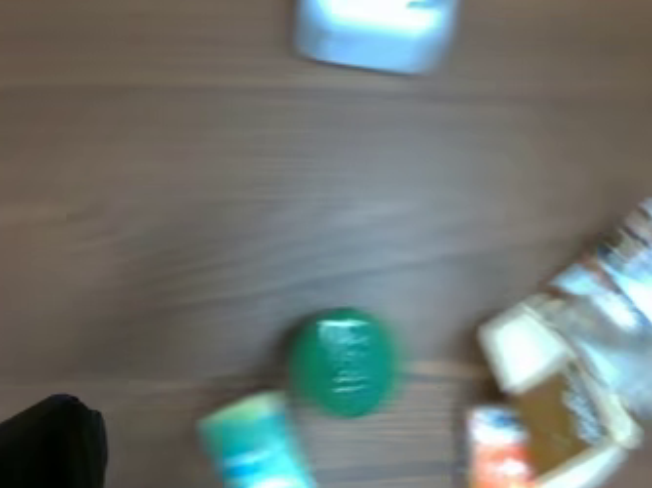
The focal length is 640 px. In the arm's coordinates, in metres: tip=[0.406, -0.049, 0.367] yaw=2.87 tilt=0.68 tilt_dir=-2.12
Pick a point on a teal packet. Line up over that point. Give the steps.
Teal packet: at (246, 430)
Spot straight below the gripper: (268, 356)
Gap right in the image ~ -0.014 m
Gap up in the image ~ -0.046 m
Image right, in the arm's axes = (cos(yaw), sin(yaw)) = (cos(2.87), sin(2.87)) = (-0.963, 0.268)
Image up, in the arm's axes = (-sin(yaw), cos(yaw)) = (-0.268, -0.963)
Move = gap right * image right + gap up * image up = -0.014 * (-0.963, 0.268) + (-0.046) * (-0.268, -0.963) = (0.026, 0.041) m
Goal = tip + move = (0.406, -0.049) + (0.026, 0.041) = (0.432, -0.008) m
Length of the move = sqrt(0.026**2 + 0.041**2) = 0.049 m
Already lined up (within 0.02 m)? 0.049 >= 0.02, so no
